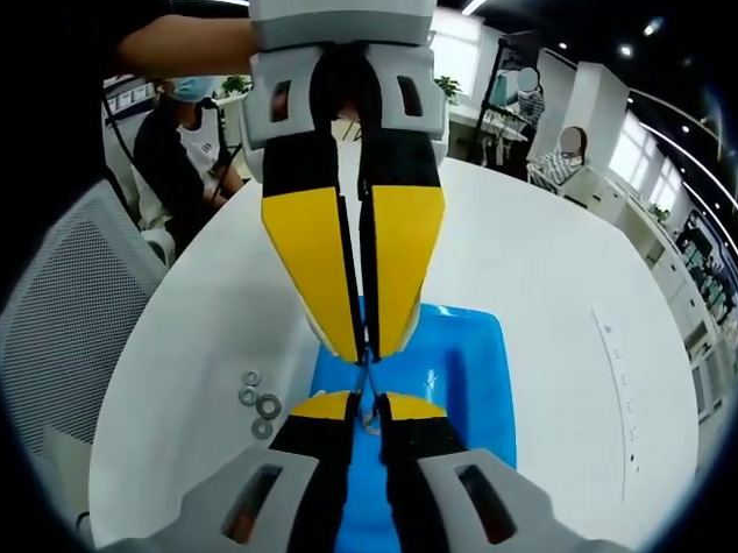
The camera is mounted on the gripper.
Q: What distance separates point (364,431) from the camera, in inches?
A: 5.8 in.
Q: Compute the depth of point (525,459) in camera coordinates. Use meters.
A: 0.130 m.
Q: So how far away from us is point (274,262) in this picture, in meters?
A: 0.251 m.
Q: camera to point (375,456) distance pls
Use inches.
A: 5.3 in.
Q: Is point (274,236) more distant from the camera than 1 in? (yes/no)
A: Yes.
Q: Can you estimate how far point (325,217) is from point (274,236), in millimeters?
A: 14 mm.
